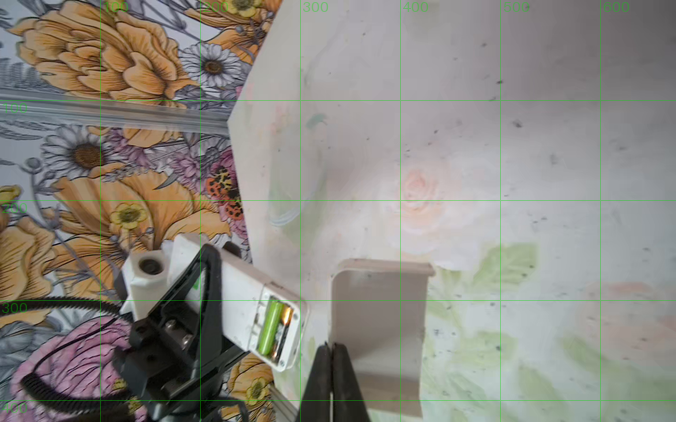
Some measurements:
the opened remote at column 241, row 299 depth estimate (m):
0.178
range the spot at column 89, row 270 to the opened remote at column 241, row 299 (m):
0.554
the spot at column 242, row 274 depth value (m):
0.177
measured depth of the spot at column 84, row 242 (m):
0.503
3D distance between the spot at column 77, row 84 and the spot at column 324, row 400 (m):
0.722
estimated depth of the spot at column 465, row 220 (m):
0.192
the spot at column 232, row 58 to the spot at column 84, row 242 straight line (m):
0.482
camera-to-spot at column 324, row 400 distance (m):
0.066
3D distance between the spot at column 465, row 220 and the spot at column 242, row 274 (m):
0.181
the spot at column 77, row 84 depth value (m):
0.475
